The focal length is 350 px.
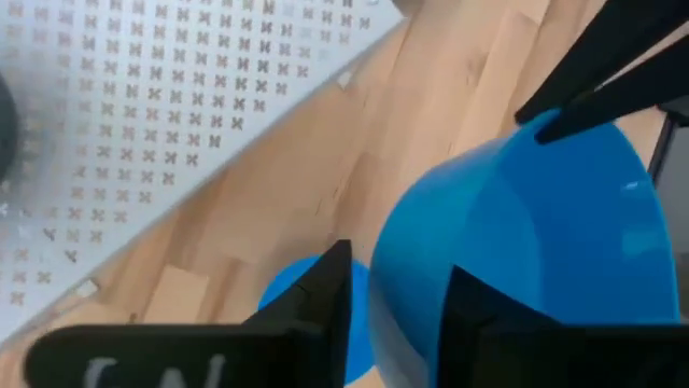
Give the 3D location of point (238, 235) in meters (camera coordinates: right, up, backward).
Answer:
(-0.103, -0.036, -0.329)

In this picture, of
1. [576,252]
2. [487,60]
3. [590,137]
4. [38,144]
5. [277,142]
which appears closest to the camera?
[590,137]

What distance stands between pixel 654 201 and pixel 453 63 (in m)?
0.269

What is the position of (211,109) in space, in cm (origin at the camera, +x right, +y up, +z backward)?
(-7.6, 4.9, -19.3)

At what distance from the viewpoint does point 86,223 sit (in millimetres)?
184

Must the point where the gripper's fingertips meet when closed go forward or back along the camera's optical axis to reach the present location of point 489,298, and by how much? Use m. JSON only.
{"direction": "back", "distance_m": 0.041}

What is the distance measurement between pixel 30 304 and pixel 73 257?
32mm

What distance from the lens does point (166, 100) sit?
18.9cm

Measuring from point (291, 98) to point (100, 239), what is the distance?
5.07 inches

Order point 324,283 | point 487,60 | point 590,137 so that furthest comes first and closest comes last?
point 487,60, point 590,137, point 324,283

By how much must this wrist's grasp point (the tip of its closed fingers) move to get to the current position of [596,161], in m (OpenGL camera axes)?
(0.086, 0.033, -0.024)

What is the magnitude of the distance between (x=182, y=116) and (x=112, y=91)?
0.038 metres

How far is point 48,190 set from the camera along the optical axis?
0.181 metres

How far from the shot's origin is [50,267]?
7.15 inches

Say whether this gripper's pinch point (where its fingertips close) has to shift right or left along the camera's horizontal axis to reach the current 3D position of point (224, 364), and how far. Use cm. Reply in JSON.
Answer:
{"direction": "left", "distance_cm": 2.3}

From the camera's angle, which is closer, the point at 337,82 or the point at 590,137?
the point at 590,137

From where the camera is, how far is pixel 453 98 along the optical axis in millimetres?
363

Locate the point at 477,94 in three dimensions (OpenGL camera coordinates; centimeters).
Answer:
(13.8, 10.9, -36.8)

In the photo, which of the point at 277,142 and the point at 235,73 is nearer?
the point at 235,73

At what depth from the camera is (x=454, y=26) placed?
0.361 metres

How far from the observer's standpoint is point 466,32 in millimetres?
364

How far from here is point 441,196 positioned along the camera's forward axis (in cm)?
9.5

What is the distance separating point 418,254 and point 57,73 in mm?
208

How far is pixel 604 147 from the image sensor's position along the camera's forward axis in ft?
0.419

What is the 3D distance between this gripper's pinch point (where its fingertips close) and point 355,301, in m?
0.249

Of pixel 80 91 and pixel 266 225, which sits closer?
pixel 80 91

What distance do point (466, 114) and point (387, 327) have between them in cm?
31.7
